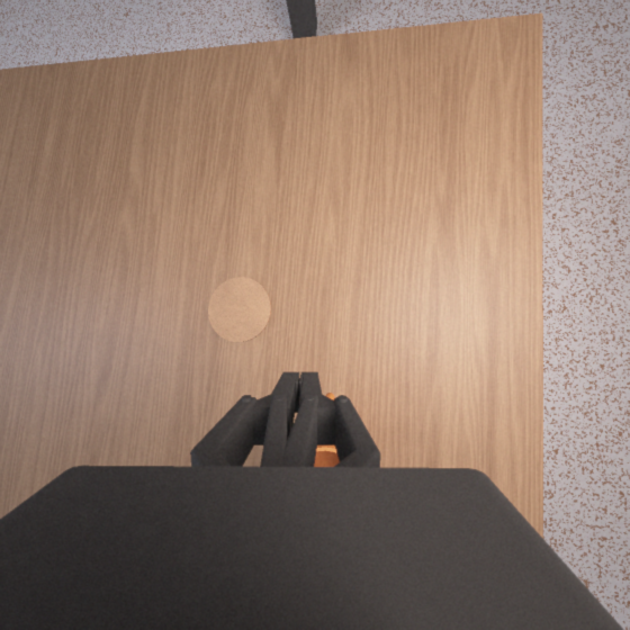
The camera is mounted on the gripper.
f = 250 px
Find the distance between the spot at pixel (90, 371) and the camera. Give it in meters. About 0.384 meters
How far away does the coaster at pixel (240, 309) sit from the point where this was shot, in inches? About 14.0 inches
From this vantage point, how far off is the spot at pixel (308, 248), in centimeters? About 35.3 centimeters
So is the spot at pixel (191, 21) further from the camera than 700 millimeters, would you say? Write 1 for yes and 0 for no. 1
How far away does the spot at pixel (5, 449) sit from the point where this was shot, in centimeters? About 39.2 centimeters
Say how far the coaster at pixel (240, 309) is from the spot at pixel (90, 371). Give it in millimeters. About 260 millimeters
